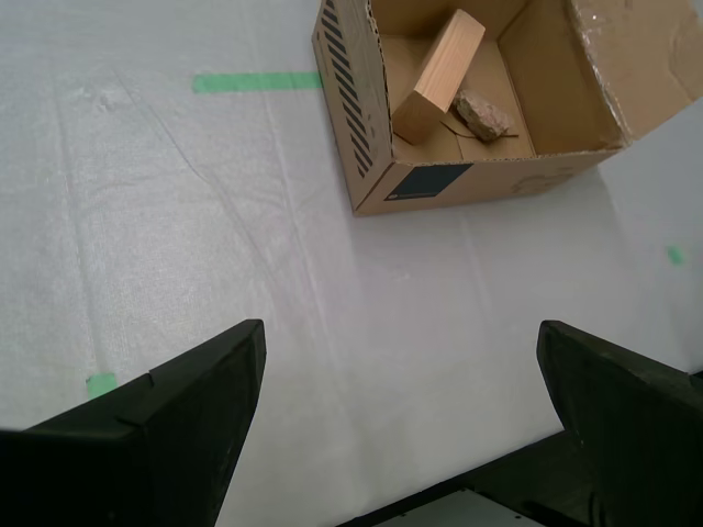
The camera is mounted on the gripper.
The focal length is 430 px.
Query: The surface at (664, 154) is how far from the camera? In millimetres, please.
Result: 564
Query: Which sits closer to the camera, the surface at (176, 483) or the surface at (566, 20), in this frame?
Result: surface at (176, 483)
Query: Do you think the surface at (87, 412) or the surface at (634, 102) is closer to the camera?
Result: surface at (87, 412)
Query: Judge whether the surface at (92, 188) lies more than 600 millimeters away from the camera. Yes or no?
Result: no
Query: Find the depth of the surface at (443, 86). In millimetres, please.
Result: 386
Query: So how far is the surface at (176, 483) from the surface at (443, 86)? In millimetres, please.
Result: 390
